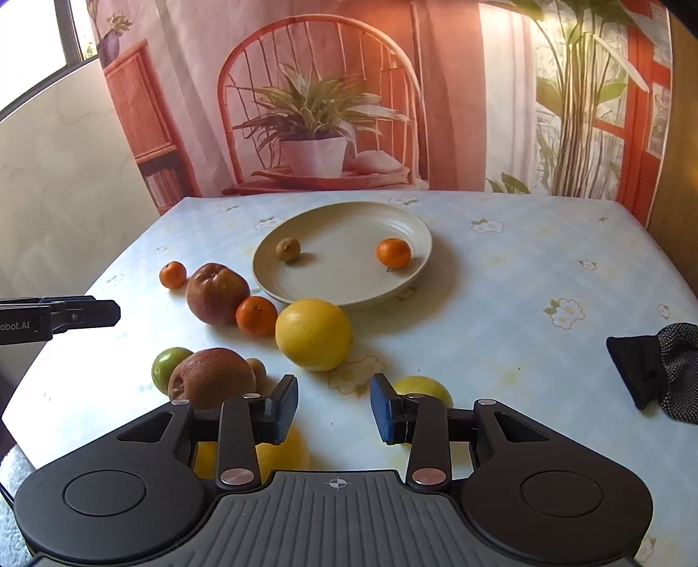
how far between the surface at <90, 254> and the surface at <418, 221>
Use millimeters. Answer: 1089 millimeters
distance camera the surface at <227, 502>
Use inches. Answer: 1.9 inches
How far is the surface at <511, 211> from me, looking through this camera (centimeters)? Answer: 39.6 centimeters
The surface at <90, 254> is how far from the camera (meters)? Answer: 0.895 meters
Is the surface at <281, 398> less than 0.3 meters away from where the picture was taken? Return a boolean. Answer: true
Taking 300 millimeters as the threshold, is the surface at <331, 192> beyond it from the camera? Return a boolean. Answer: true
